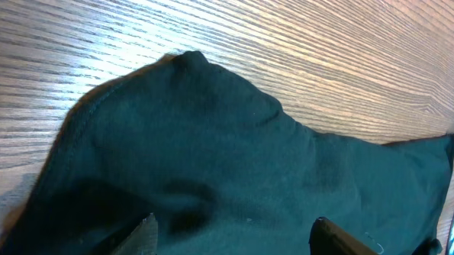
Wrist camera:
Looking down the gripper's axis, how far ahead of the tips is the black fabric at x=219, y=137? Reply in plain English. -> That'd be 6.7 cm.
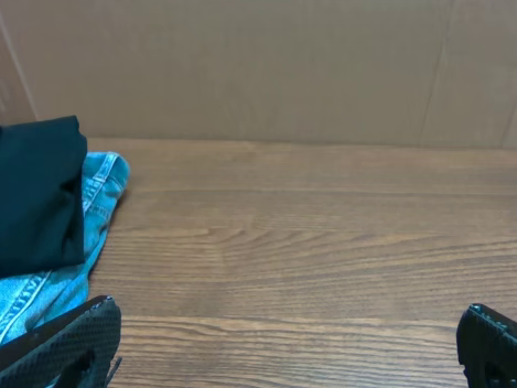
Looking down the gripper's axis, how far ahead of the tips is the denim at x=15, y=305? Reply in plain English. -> That'd be 12.4 cm.
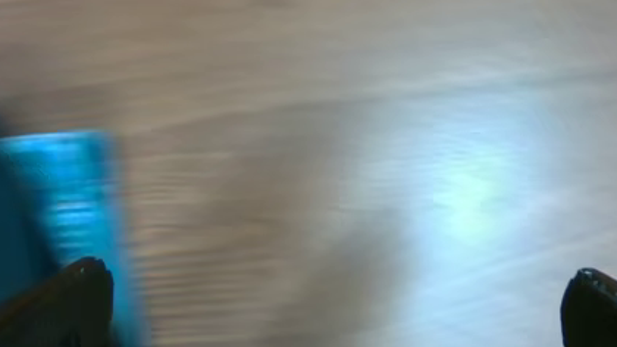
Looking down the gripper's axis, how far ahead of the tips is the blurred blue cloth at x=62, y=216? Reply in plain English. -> That'd be 18.8 cm.
